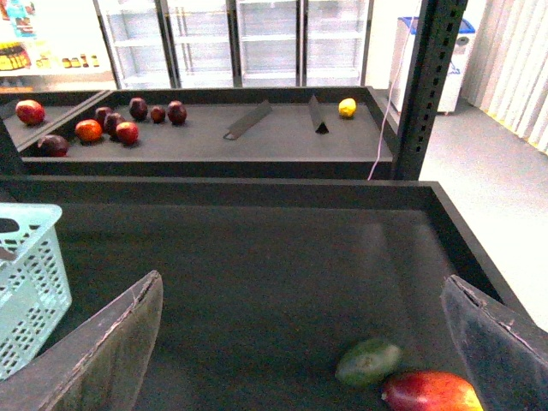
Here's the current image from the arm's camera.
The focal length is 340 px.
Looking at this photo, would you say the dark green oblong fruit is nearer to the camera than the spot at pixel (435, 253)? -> Yes
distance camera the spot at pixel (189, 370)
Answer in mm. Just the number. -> 499
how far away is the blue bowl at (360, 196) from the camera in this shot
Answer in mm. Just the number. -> Not visible
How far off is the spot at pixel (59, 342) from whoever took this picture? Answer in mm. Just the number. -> 68
